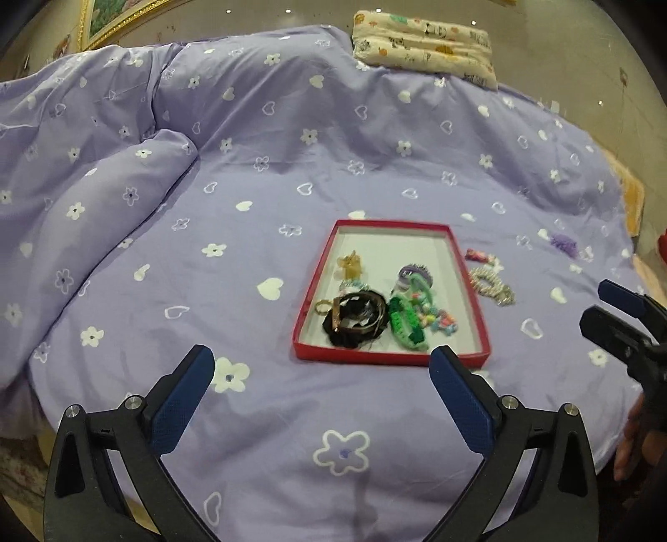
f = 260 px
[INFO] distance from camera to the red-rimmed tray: 0.295 m
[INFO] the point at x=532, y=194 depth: 0.521 m
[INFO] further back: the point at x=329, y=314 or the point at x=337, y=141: the point at x=337, y=141
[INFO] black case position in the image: black case not visible
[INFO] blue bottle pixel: not in this picture
